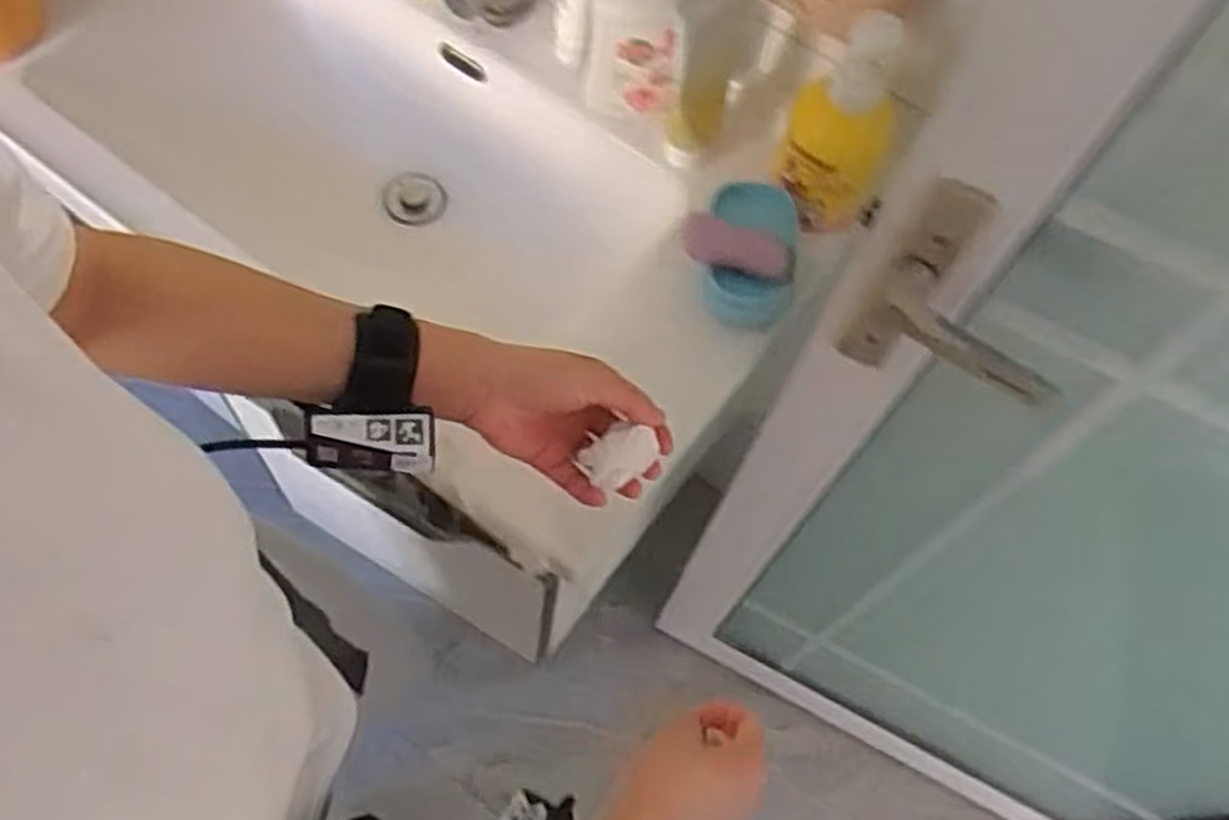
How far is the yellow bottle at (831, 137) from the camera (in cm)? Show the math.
Edges: (874, 12), (811, 232)
Actual size ≈ 17.7 cm
Size in pixels = √((874 − 811)² + (232 − 12)²) = 229 px
Focal length ≈ 960 px
Distance from the camera = focal length × actual size / size in pixels = 960 × 17.7 / 229 = 74.2 cm
